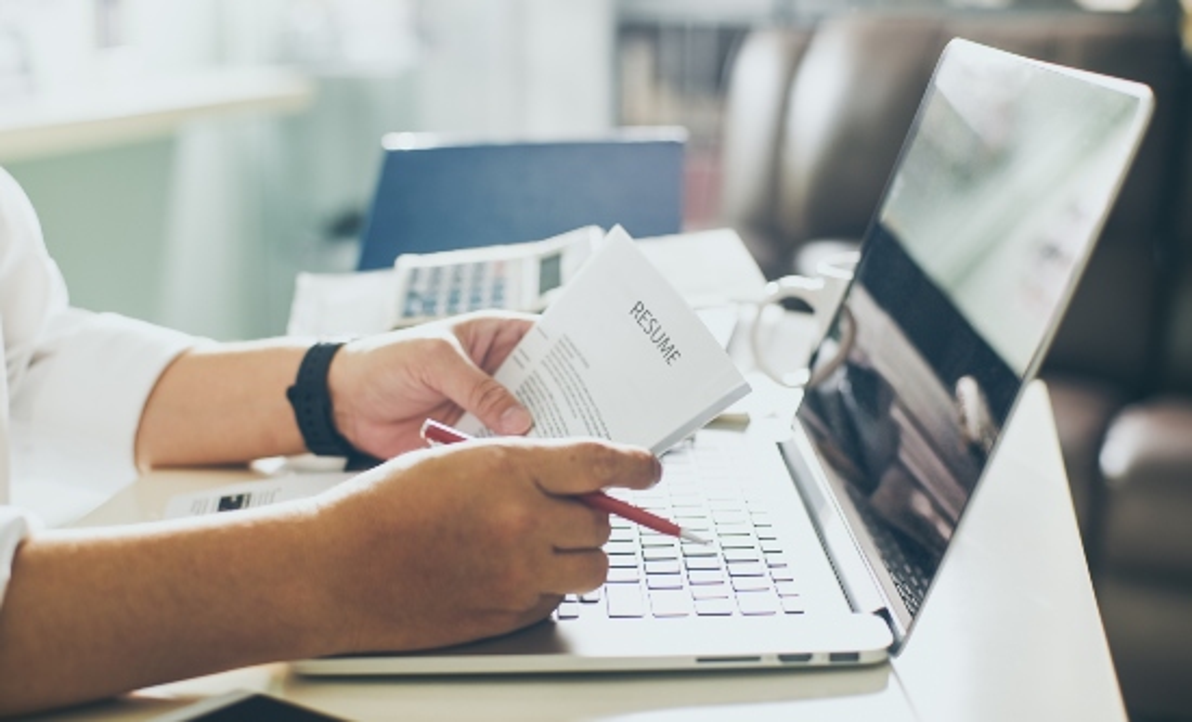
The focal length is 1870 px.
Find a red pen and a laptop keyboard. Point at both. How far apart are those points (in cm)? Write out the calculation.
Red pen: pixel (590, 499), depth ~ 83.4 cm
Laptop keyboard: pixel (688, 564), depth ~ 90.3 cm
Gap in the image plane ~ 5.9 cm
Depth gap = 90.3 - 83.4 = 6.9 cm
Distance = sqrt(gap in the image plane**2 + depth gap**2) = sqrt(5.9**2 + 6.9**2) = 9.1 cm
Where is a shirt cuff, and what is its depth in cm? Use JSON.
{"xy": [89, 395], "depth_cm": 106.7}
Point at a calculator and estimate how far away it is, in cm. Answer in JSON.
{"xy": [488, 276], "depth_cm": 127.8}
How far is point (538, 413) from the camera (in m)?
0.97
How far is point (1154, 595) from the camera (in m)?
1.76
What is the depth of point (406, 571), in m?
0.82
